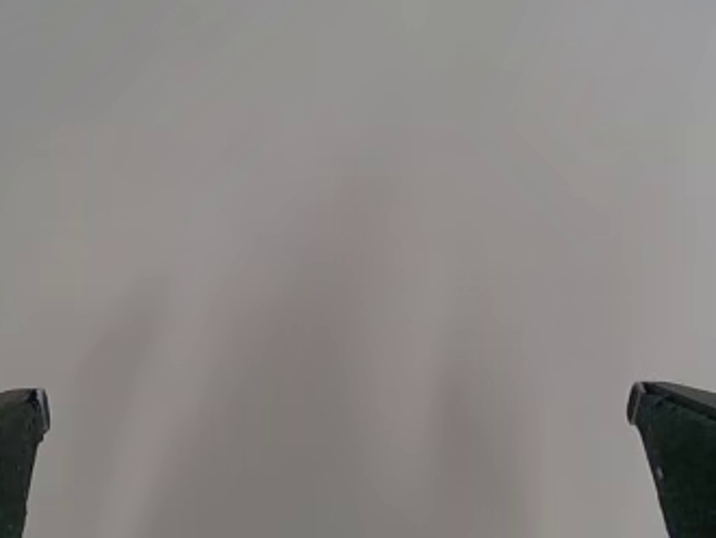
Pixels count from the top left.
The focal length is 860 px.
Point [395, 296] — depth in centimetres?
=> Approximately 22.8cm.
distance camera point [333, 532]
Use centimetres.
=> The camera is 17.3cm from point [333, 532].
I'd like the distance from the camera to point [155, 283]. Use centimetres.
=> Its depth is about 21.8cm.
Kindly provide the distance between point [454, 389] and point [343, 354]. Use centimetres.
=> About 2.8cm.
